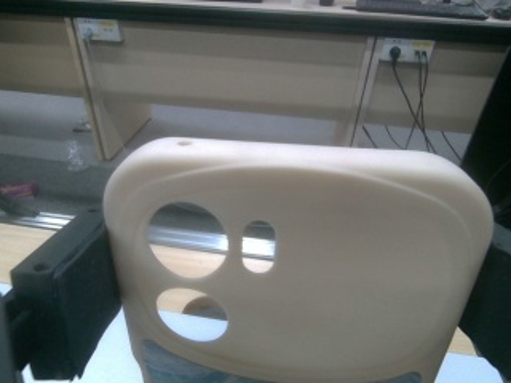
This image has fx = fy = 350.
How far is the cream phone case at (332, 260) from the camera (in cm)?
7.7
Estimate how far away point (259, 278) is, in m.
0.078
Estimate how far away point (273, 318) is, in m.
0.080
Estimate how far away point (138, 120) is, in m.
2.009
